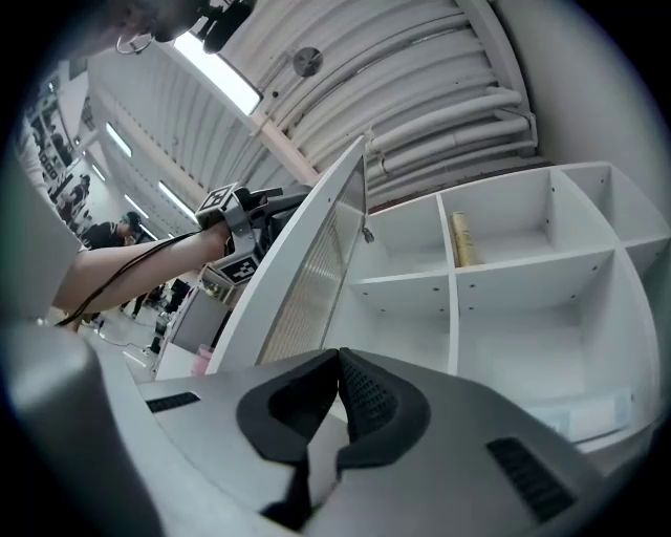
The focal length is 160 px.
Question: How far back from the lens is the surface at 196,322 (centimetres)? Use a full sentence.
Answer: The surface at 196,322 is at a depth of 184.9 centimetres.

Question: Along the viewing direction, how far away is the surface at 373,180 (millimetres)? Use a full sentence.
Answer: The surface at 373,180 has a depth from the camera of 1231 millimetres.

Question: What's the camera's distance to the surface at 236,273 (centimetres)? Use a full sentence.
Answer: The surface at 236,273 has a depth from the camera of 20.5 centimetres.

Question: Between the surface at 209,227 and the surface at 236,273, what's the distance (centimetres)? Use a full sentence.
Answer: distance from the surface at 209,227 to the surface at 236,273 is roughly 10.3 centimetres

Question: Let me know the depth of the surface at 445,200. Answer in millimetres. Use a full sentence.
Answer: The surface at 445,200 sits 487 millimetres from the camera.

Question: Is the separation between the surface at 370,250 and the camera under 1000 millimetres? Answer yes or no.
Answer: yes

